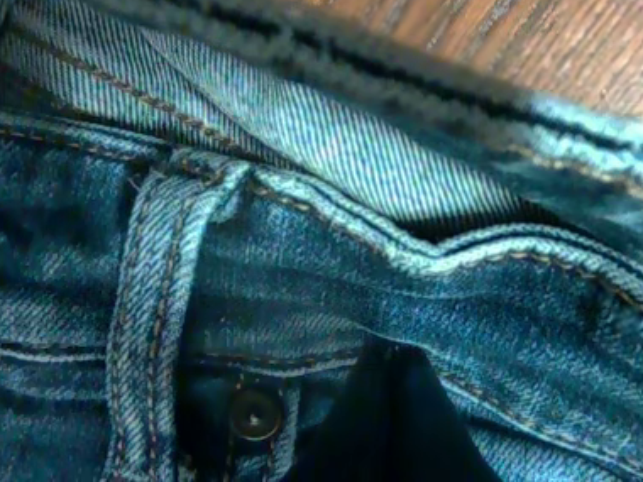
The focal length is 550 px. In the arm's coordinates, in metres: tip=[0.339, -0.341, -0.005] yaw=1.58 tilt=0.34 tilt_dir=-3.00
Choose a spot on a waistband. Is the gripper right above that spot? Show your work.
Waistband: pixel (413, 254)
Going straight down, the gripper lands at: (391, 365)
Error right in the picture: about 0.004 m
Error up in the picture: about 0.022 m
Picture right, in the arm's axes = (cos(yaw), sin(yaw)) = (cos(1.58), sin(1.58)) = (-0.009, 1.000)
Picture up, in the arm's axes = (-sin(yaw), cos(yaw)) = (-1.000, -0.009)
Move = error right * picture right + error up * picture up = 0.004 * (-0.009, 1.000) + 0.022 * (-1.000, -0.009) = (-0.022, 0.004) m
Target = tip + move = (0.339, -0.341) + (-0.022, 0.004) = (0.317, -0.337) m
Length of the move = sqrt((-0.022)^2 + 0.004^2) = 0.022 m
Lined up (within 0.02 m)? 0.022 >= 0.02, so no
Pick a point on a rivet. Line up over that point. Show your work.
Rivet: pixel (256, 415)
Going straight down, the gripper lands at: (391, 365)
Error right in the picture: about -0.025 m
Error up in the picture: about -0.011 m
Picture right, in the arm's axes = (cos(yaw), sin(yaw)) = (cos(1.58), sin(1.58)) = (-0.009, 1.000)
Picture up, in the arm's axes = (-sin(yaw), cos(yaw)) = (-1.000, -0.009)
Move = error right * picture right + error up * picture up = -0.025 * (-0.009, 1.000) + (-0.011) * (-1.000, -0.009) = (0.011, -0.025) m
Target = tip + move = (0.339, -0.341) + (0.011, -0.025) = (0.350, -0.366) m
Length of the move = sqrt(0.011^2 + (-0.025)^2) = 0.027 m
Lined up already (within 0.02 m)? 0.027 >= 0.02, so no
